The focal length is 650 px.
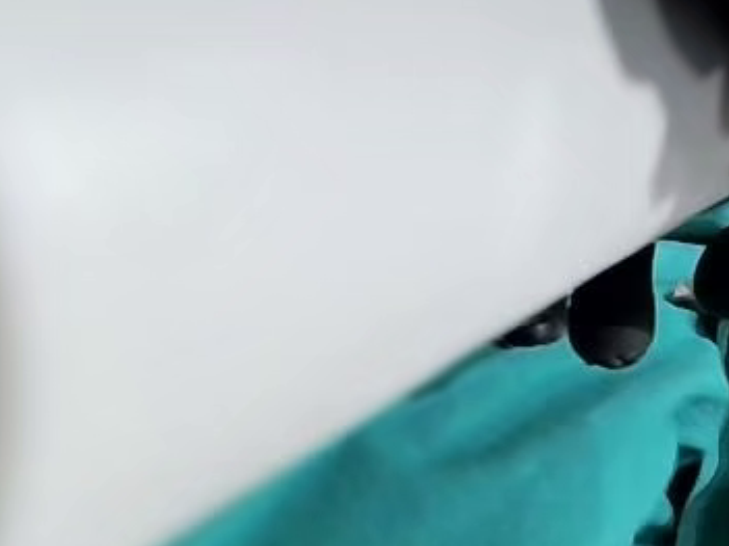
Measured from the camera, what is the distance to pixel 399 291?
5.8cm

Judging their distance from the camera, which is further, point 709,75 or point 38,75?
point 709,75

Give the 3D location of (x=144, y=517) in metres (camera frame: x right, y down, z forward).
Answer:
(-0.016, 0.019, 0.052)

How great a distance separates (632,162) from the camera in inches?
2.73

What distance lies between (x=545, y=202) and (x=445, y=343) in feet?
0.06

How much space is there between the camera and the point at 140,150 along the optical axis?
0.152ft

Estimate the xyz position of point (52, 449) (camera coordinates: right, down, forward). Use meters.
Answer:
(-0.019, 0.011, 0.046)

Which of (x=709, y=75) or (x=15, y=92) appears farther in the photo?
(x=709, y=75)

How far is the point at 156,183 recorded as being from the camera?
47 millimetres

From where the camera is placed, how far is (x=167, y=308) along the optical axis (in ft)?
0.16

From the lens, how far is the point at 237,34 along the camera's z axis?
48 millimetres

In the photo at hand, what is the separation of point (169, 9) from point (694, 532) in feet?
0.79

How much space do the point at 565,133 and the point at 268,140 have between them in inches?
1.18

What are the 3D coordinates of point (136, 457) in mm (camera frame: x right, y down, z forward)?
(-16, 13, 49)

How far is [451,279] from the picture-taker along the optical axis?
61mm

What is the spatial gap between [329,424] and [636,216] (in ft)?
0.14

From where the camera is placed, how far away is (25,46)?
44 mm

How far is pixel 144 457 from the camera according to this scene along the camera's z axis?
0.05 m

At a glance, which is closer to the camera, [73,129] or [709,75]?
[73,129]
